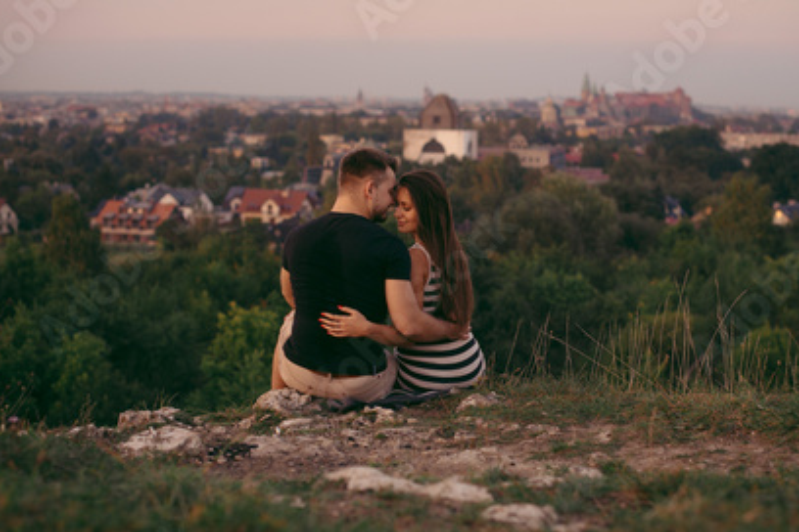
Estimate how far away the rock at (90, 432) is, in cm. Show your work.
Endpoints: (67, 430), (115, 432)
Actual span ≈ 26.6 cm
Span in pixels = √((115 − 67)² + (432 − 430)²) = 48 px
Focal length ≈ 830 px
Distance = focal length × actual span / span in pixels = 830 × 26.6 / 48 = 460.0 cm
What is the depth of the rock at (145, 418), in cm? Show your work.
Endpoints: (117, 418), (180, 411)
Actual span ≈ 36.5 cm
Span in pixels = √((180 − 117)² + (418 − 411)²) = 63 px
Distance = focal length × actual span / span in pixels = 830 × 36.5 / 63 = 480.9 cm
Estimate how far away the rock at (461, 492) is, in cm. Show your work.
Endpoints: (422, 489), (493, 499)
Actual span ≈ 27.8 cm
Span in pixels = √((493 − 422)² + (499 − 489)²) = 72 px
Distance = focal length × actual span / span in pixels = 830 × 27.8 / 72 = 320.5 cm
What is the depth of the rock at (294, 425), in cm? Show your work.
Endpoints: (276, 427), (313, 420)
Actual span ≈ 20.8 cm
Span in pixels = √((313 − 276)² + (427 − 420)²) = 38 px
Distance = focal length × actual span / span in pixels = 830 × 20.8 / 38 = 454.3 cm
